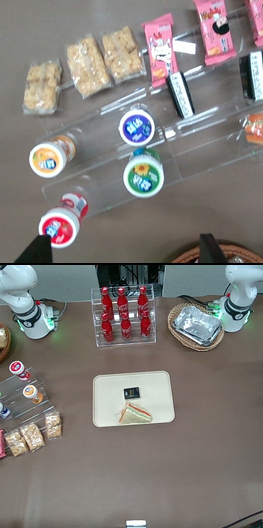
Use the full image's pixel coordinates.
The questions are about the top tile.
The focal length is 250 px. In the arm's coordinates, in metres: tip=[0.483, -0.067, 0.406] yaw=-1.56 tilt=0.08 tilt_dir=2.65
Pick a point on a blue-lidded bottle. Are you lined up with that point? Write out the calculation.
Blue-lidded bottle: at (136, 126)
Where the gripper would land: (142, 162)
Gap right in the image ≈ -0.012 m
Gap up in the image ≈ 0.040 m
Image right, in the arm's axes = (cos(yaw), sin(yaw)) = (cos(-1.56), sin(-1.56)) = (0.011, -1.000)
Image up, in the arm's axes = (-sin(yaw), cos(yaw)) = (1.000, 0.011)
Move = gap right × image right + gap up × image up = -0.012 × (0.011, -1.000) + 0.040 × (1.000, 0.011) = (0.040, 0.012) m
Target = tip + move = (0.483, -0.067) + (0.040, 0.012) = (0.523, -0.055) m
Distance to move = √(0.040² + 0.012²) = 0.042 m
Lined up (within 0.02 m)? 0.042 ≥ 0.02, so no
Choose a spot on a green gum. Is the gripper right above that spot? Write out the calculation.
Green gum: at (144, 176)
Where the gripper would land: (142, 162)
Gap right in the image ≈ 0.002 m
Gap up in the image ≈ -0.019 m
Image right, in the arm's axes = (cos(yaw), sin(yaw)) = (cos(-1.56), sin(-1.56)) = (0.011, -1.000)
Image up, in the arm's axes = (-sin(yaw), cos(yaw)) = (1.000, 0.011)
Move = gap right × image right + gap up × image up = 0.002 × (0.011, -1.000) + (-0.019) × (1.000, 0.011) = (-0.019, -0.002) m
Target = tip + move = (0.483, -0.067) + (-0.019, -0.002) = (0.464, -0.069) m
Distance to move = √((-0.019)² + (-0.002)²) = 0.019 m
Lined up (within 0.02 m)? 0.019 < 0.02, so yes
